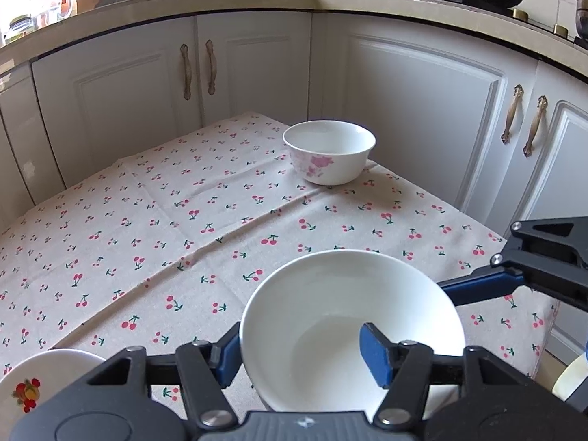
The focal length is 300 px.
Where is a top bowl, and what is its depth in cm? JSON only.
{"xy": [339, 140], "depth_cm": 38.4}
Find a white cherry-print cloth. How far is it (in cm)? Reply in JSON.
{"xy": [154, 252], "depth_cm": 27.6}
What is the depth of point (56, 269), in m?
0.251
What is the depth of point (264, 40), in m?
0.653
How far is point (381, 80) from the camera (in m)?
0.685
